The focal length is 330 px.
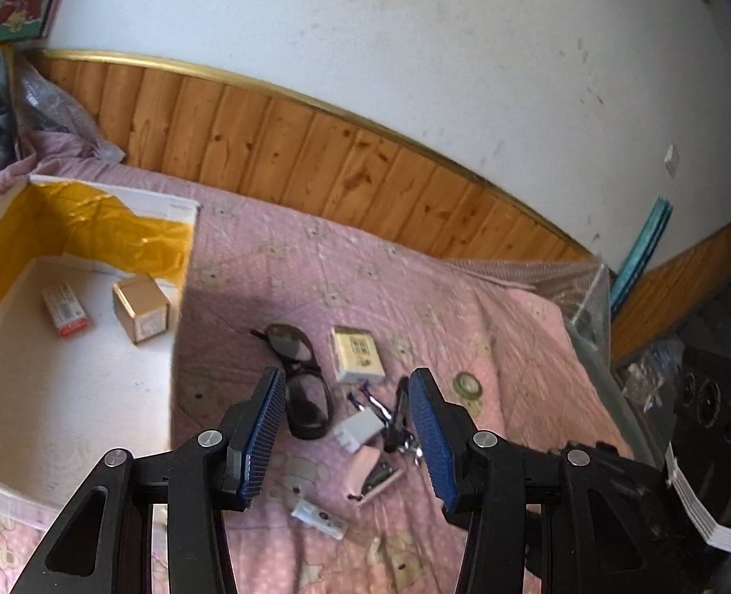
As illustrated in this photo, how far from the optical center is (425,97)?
556mm

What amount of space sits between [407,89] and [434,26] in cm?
15.0

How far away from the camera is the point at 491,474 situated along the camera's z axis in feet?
0.215

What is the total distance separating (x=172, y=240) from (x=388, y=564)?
1.273ft

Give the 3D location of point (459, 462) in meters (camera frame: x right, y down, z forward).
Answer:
(0.024, 0.041, 0.072)

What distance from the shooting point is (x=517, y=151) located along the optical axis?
0.651 meters

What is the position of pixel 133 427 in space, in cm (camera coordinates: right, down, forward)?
(-19.3, 11.2, 21.1)

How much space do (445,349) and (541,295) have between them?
21.71 inches

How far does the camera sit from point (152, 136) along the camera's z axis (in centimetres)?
49.6

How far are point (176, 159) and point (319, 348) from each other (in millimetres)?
489

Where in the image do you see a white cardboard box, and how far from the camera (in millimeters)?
(82,380), 209 millimeters

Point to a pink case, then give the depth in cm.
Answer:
(375, 473), 28.8 cm

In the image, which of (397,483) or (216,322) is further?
(216,322)

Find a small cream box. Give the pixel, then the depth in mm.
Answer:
(357,354), 379 mm

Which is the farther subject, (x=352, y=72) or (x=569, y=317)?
(x=569, y=317)

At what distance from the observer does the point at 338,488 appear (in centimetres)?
26.3

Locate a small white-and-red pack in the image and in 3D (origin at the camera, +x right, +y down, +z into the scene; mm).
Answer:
(66,309), at (-300, 15, 230)

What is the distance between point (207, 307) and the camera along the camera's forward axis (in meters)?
0.357

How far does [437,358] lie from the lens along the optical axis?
1.594ft

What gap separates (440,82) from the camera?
53.8 cm

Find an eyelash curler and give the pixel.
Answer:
(402, 428)

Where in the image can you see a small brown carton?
(142, 308)

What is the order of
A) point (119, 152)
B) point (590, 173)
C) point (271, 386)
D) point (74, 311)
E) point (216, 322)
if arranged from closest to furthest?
point (271, 386)
point (74, 311)
point (216, 322)
point (119, 152)
point (590, 173)
